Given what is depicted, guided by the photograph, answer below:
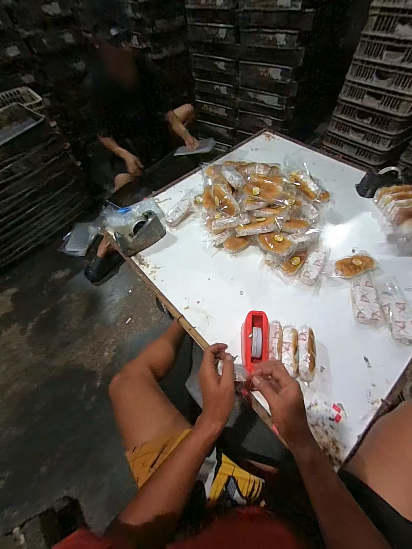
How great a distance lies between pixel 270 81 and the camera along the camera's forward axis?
1.369 m

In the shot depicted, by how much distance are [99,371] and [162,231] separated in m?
0.736

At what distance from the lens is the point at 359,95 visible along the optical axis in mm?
1288

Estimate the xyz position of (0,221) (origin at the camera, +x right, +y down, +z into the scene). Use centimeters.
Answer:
(-117.2, -30.4, 122.6)

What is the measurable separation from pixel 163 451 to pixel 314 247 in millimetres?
777

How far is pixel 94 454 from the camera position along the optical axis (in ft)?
2.888

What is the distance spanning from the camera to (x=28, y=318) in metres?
1.359

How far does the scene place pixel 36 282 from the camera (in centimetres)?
142.2

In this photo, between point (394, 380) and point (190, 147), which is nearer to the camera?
point (394, 380)

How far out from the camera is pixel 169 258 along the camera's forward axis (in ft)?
3.006

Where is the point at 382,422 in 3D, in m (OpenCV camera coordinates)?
(0.393, 0.330, 0.479)

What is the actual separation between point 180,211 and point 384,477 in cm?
100.5

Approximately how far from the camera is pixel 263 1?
45.40 inches

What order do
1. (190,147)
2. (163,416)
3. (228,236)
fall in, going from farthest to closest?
(190,147) → (228,236) → (163,416)

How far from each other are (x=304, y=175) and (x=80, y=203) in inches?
58.27

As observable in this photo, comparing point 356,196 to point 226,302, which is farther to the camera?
point 356,196

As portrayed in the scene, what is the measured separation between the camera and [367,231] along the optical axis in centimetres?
92.9

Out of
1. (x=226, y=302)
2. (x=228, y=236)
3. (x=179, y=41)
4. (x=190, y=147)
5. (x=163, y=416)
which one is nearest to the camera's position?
(x=163, y=416)

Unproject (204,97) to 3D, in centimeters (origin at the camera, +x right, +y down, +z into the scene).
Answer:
(-1.2, -140.1, 170.2)

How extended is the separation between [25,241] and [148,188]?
2.820 feet

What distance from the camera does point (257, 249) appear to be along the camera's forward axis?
2.833 ft

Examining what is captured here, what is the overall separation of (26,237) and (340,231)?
178.9cm

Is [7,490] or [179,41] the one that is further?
[179,41]
